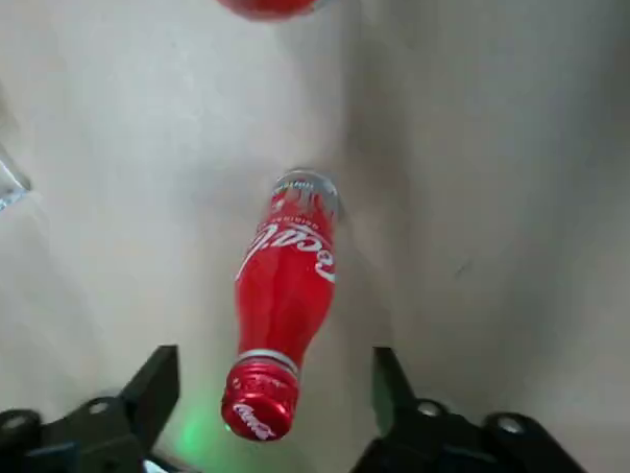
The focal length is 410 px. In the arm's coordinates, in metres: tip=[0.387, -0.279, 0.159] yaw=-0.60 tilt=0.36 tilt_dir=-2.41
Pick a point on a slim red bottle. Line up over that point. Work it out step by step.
Slim red bottle: pixel (284, 284)
Where the gripper would land: (277, 359)
Error right in the picture ≈ -0.002 m
Error up in the picture ≈ 0.007 m
Picture right, in the arm's axes = (cos(yaw), sin(yaw)) = (cos(-0.60), sin(-0.60)) = (0.825, -0.565)
Picture up, in the arm's axes = (-sin(yaw), cos(yaw)) = (0.565, 0.825)
Move = error right × picture right + error up × picture up = -0.002 × (0.825, -0.565) + 0.007 × (0.565, 0.825) = (0.002, 0.007) m
Target = tip + move = (0.387, -0.279) + (0.002, 0.007) = (0.389, -0.272) m
Distance to move = √(0.002² + 0.007²) = 0.007 m
Lined up to begin with (within 0.02 m)? 0.007 < 0.02, so yes
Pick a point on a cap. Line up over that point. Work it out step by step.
Cap: pixel (261, 394)
Where the gripper would land: (277, 359)
Error right in the picture ≈ -0.004 m
Error up in the picture ≈ -0.003 m
Picture right, in the arm's axes = (cos(yaw), sin(yaw)) = (cos(-0.60), sin(-0.60)) = (0.825, -0.565)
Picture up, in the arm's axes = (-sin(yaw), cos(yaw)) = (0.565, 0.825)
Move = error right × picture right + error up × picture up = -0.004 × (0.825, -0.565) + (-0.003) × (0.565, 0.825) = (-0.005, 0.000) m
Target = tip + move = (0.387, -0.279) + (-0.005, 0.000) = (0.382, -0.279) m
Distance to move = √((-0.005)² + 0.000²) = 0.005 m
Lined up to begin with (within 0.02 m)? 0.005 < 0.02, so yes
